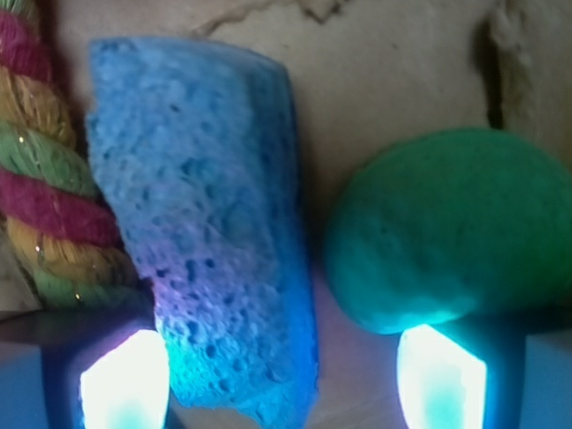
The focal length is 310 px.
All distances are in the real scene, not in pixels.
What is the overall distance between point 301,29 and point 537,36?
1.83 inches

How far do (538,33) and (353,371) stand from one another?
0.083m

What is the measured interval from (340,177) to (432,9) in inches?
1.48

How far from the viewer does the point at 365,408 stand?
3.01 inches

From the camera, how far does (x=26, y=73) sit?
0.052 metres

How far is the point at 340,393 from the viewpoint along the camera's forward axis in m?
0.075

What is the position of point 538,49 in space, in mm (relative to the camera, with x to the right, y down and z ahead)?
(50, -32, 56)

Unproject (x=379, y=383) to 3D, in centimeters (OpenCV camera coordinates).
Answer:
(2.4, 4.2, 7.5)

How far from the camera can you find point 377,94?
0.062 meters

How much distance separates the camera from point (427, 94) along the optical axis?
63 millimetres

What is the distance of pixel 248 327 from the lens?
0.060 m

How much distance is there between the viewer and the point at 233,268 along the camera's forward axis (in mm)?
58

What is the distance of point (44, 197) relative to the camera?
0.055 m

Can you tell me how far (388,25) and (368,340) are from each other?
0.069m

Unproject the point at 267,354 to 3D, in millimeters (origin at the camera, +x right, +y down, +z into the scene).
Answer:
(-4, 28, 61)

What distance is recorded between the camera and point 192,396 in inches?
2.55

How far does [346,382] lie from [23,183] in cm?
8.4
